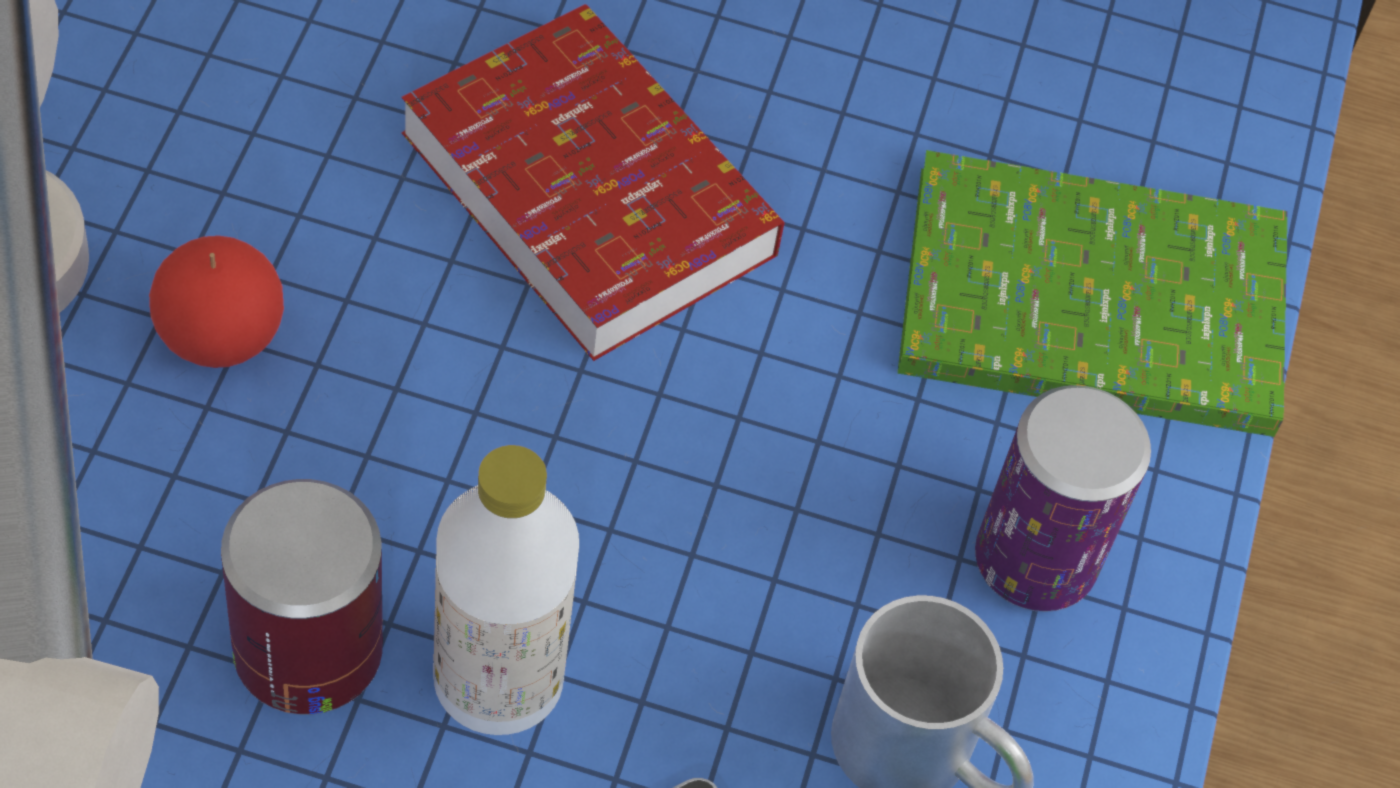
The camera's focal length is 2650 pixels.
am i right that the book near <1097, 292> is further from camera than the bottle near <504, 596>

Yes.

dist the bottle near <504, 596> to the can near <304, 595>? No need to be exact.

0.1 m.

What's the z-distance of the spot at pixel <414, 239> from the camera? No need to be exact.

1.5 m.

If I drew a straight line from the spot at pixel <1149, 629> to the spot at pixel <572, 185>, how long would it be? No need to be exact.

0.4 m.

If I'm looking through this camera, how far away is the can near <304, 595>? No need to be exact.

1.2 m.

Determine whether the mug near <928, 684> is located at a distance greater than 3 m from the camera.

No.

